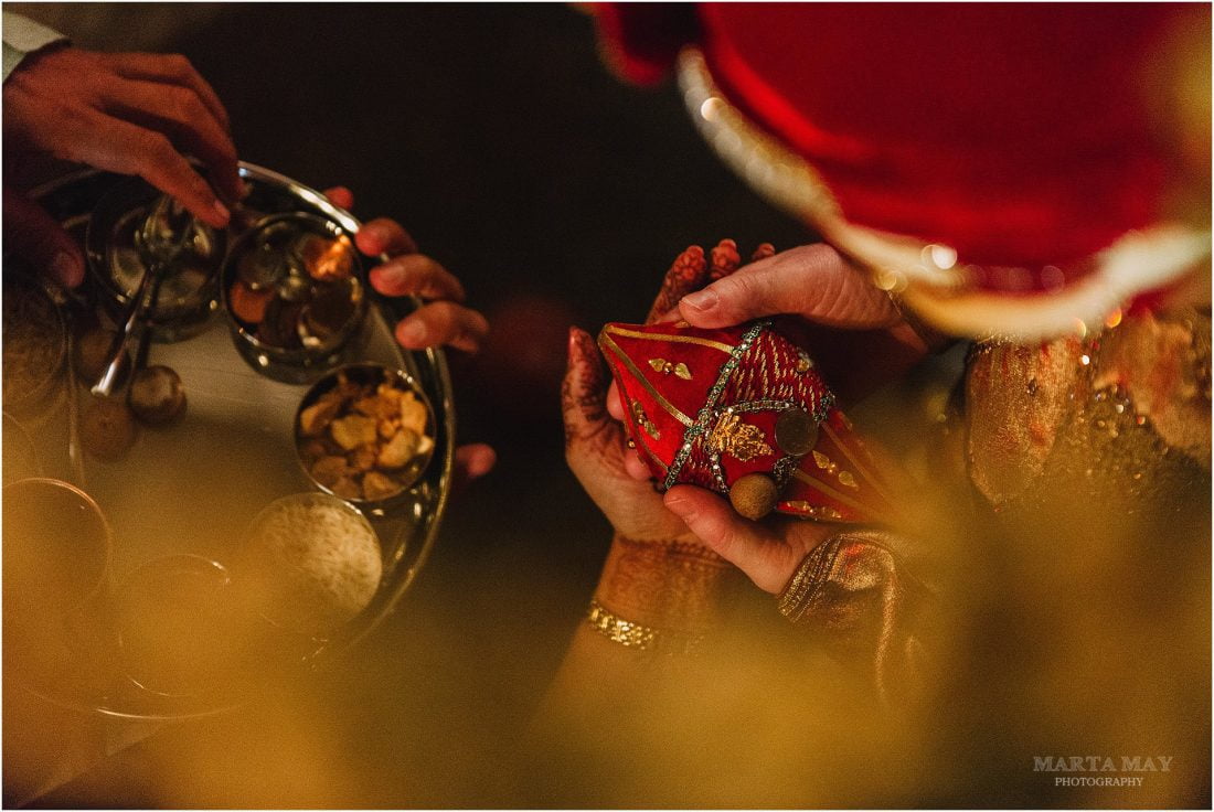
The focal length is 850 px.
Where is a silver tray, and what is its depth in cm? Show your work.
Pixel: (234, 459)
Edge pixels: (201, 712), (268, 172)
Apparent span = √((268 - 201)² + (712 - 172)²) = 544 px
Actual span ≈ 28.5 cm
Depth = focal length × actual span / apparent span = 850 × 28.5 / 544 = 44.5 cm
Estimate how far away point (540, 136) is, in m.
0.598
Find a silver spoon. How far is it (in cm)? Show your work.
Pixel: (155, 258)
Edge pixels: (106, 395), (177, 203)
Apparent span = √((177 - 106)² + (395 - 203)²) = 205 px
Actual span ≈ 10.6 cm
Depth = focal length × actual span / apparent span = 850 × 10.6 / 205 = 44.0 cm
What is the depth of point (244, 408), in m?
0.447
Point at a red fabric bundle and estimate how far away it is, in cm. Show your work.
Pixel: (742, 420)
Edge pixels: (598, 338), (883, 503)
Apparent span = √((883 - 598)² + (503 - 338)²) = 329 px
Actual span ≈ 15.0 cm
Depth = focal length × actual span / apparent span = 850 × 15.0 / 329 = 38.8 cm
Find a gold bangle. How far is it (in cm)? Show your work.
Pixel: (640, 633)
Edge pixels: (586, 617), (700, 651)
Apparent span = √((700 - 586)² + (651 - 617)²) = 119 px
Actual span ≈ 7.0 cm
Depth = focal length × actual span / apparent span = 850 × 7.0 / 119 = 50.0 cm
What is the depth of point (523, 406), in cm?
58.9
